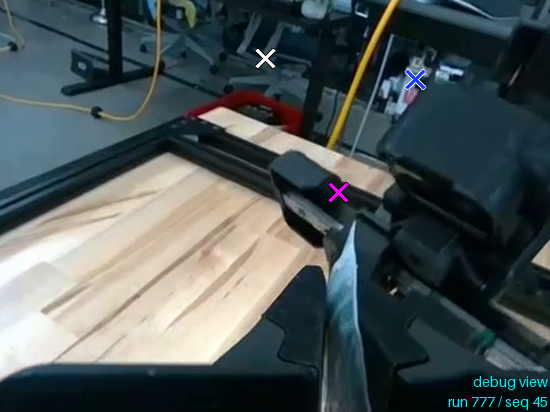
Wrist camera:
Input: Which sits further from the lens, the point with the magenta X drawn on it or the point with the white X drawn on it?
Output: point with the white X drawn on it
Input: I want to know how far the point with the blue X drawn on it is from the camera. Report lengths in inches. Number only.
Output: 112.6
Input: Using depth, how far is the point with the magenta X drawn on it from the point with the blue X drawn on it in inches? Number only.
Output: 115.3
